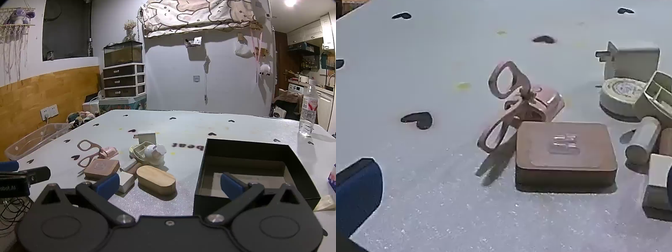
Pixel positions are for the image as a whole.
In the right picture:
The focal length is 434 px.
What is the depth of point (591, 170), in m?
0.30
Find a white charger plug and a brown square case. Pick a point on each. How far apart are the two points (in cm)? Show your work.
White charger plug: pixel (633, 58), depth ≈ 44.1 cm
Brown square case: pixel (565, 156), depth ≈ 31.7 cm
Offset across the image ≈ 11.1 cm
Depth offset = 44.1 - 31.7 = 12.4 cm
Distance = √(offset across the image² + depth offset²) = √(11.1² + 12.4²) = 16.6 cm
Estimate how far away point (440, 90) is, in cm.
43.2
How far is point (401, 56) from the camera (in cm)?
50.2
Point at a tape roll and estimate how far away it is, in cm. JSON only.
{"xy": [622, 94], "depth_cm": 40.5}
